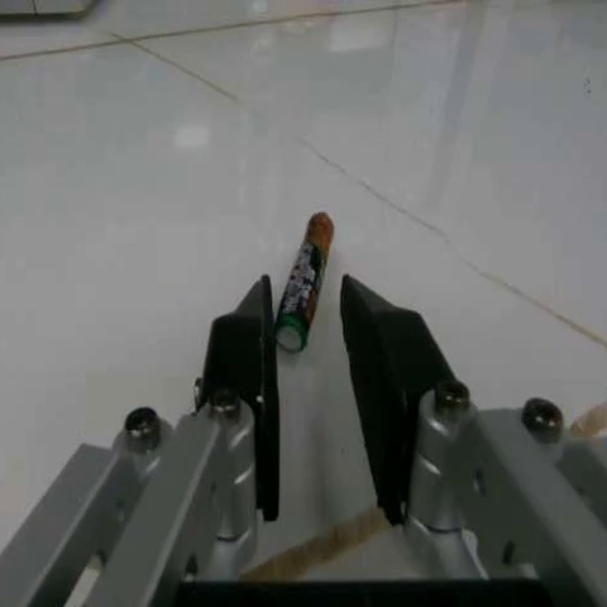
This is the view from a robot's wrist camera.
In the real world, how wide is the small battery in inches?
Answer:
0.4
Depth to the small battery, please. I need it in inches.
Answer:
5.1
